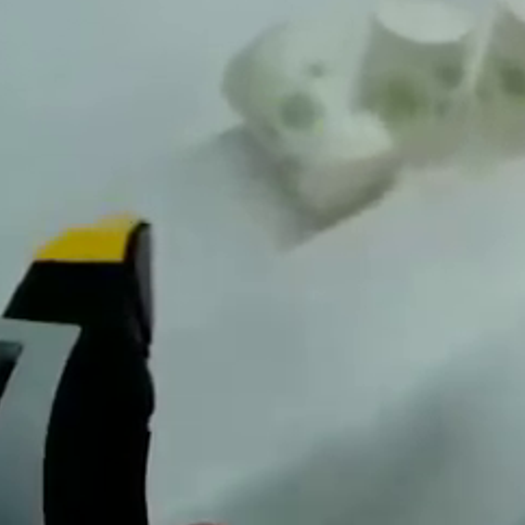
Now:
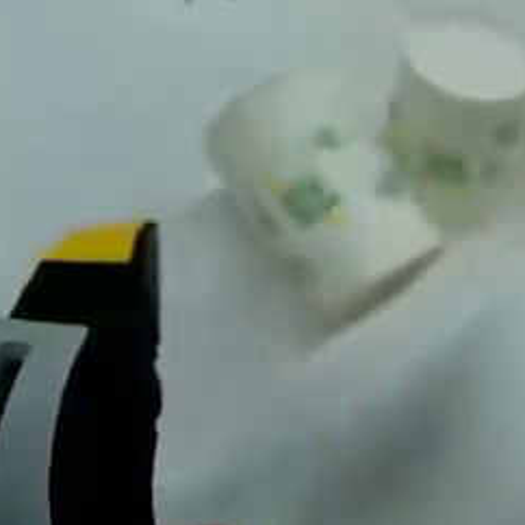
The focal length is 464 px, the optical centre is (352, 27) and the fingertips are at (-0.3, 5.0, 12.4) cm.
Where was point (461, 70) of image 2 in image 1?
[445, 52]
